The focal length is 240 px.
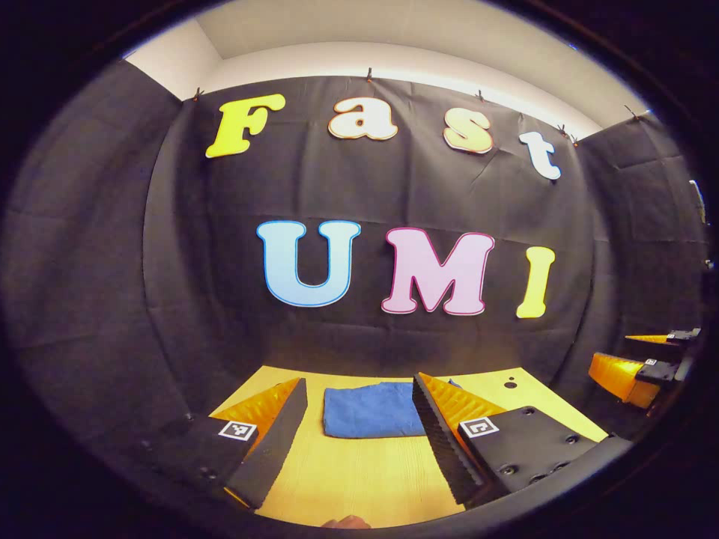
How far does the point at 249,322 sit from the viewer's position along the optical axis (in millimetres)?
721

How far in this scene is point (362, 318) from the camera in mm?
722

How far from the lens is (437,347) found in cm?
72.2

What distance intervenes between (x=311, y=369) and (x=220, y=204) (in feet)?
2.300

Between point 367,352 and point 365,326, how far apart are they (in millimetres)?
110

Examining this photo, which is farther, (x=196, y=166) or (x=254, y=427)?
(x=196, y=166)

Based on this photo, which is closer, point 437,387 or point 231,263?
point 437,387

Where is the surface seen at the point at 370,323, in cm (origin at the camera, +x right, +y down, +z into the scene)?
(3.4, 18.8, 72.3)

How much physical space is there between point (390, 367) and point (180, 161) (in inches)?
45.05

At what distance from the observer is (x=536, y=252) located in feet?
2.285

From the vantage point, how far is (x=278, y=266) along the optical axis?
68.8 cm

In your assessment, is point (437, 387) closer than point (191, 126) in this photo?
Yes

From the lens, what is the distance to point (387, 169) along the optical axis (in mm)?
666

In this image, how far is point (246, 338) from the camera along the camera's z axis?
72.8 centimetres

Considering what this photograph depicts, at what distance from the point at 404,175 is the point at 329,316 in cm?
54.2

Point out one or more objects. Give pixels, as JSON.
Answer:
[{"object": "blue garment", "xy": [375, 410]}, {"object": "wooden table", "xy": [356, 479]}]

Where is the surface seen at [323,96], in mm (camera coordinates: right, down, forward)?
(-122, -699, 635)

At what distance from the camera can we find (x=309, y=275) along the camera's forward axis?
2.279 ft
